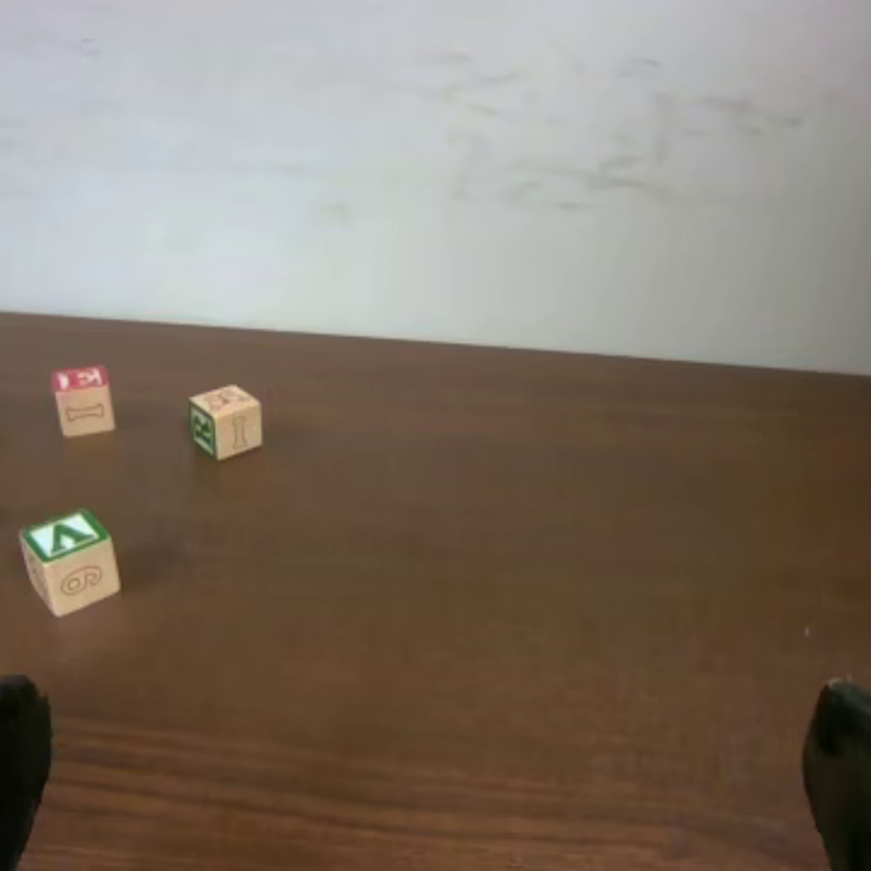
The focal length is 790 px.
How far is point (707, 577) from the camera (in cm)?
39.0
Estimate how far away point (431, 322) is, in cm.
61.8
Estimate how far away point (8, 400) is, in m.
0.507
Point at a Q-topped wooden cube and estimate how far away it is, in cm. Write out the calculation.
Pixel: (223, 410)
Opposite edges: (191, 432), (259, 412)
Size in pixels = √((259 - 191)² + (432 - 412)²) = 71 px
Actual size ≈ 4.2 cm
Distance from the camera = focal length · actual size / size in pixels = 790 · 4.2 / 71 = 46.7 cm
